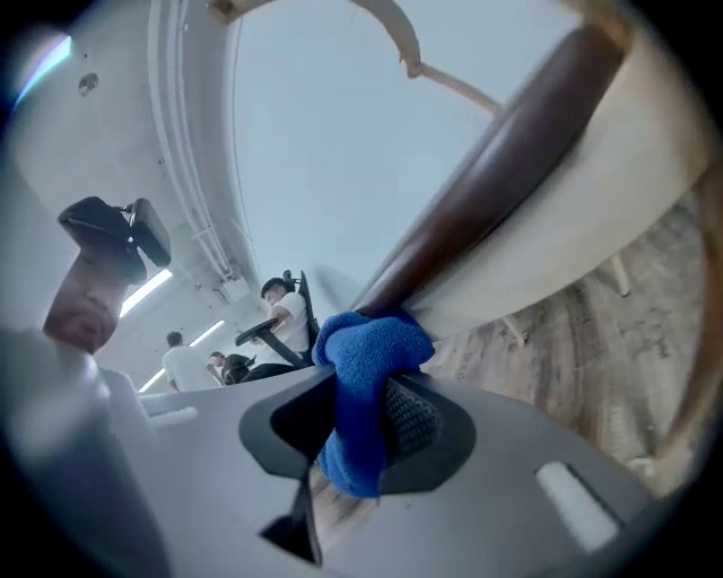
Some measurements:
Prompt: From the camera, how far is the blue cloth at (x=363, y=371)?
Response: 0.08 m

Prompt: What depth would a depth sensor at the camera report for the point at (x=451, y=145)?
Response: 0.37 m

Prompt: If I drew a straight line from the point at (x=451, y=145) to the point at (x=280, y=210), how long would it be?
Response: 1.16 m

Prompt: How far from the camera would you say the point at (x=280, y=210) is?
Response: 1.13 m

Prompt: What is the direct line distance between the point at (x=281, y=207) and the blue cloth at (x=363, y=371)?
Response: 1.33 m

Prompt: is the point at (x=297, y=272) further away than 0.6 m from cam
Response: yes

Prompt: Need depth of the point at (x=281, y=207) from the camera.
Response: 1.10 m

